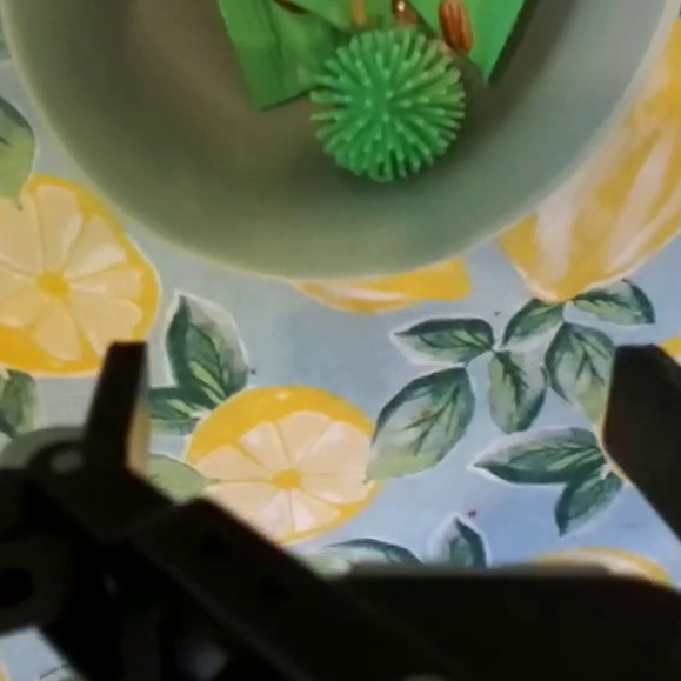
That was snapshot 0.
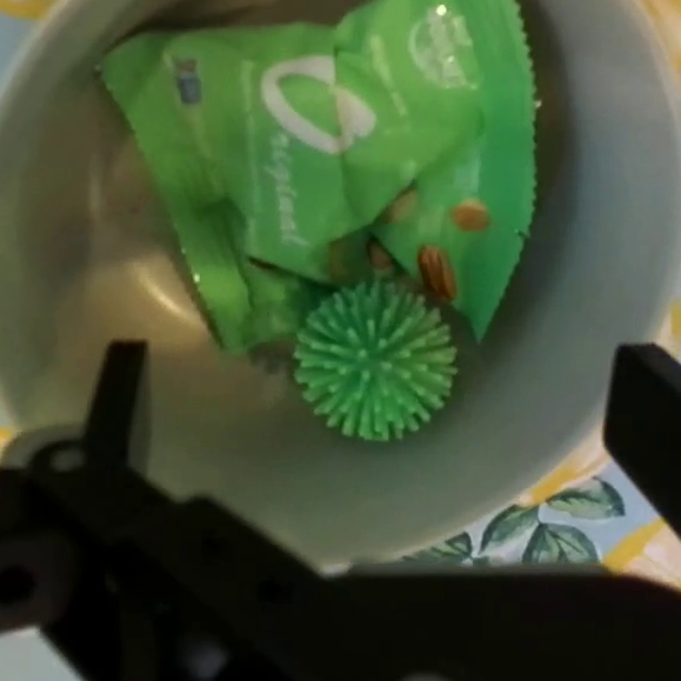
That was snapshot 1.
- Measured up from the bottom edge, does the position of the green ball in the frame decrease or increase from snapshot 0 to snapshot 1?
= decrease
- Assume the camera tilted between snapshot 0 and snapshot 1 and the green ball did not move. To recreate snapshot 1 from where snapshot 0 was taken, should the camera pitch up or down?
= up
